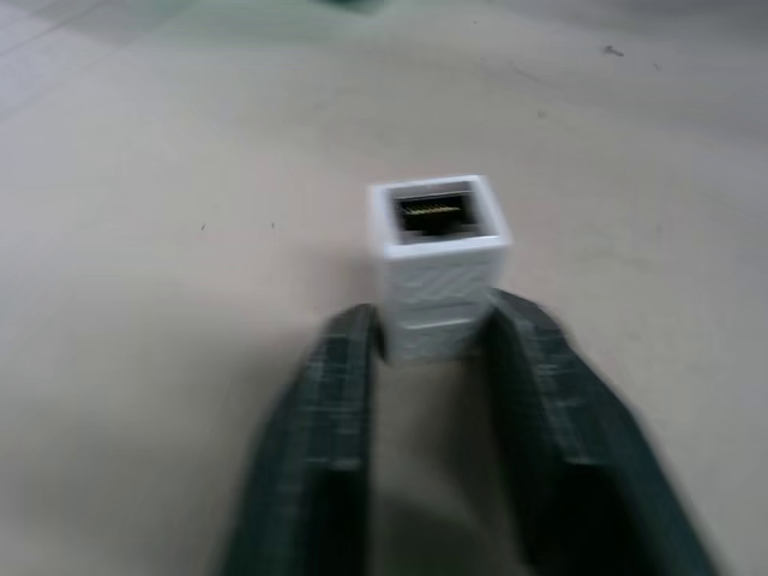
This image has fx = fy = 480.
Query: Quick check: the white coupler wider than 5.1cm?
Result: nope
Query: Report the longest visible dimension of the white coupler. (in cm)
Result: 4cm
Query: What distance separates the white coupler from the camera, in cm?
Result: 9cm
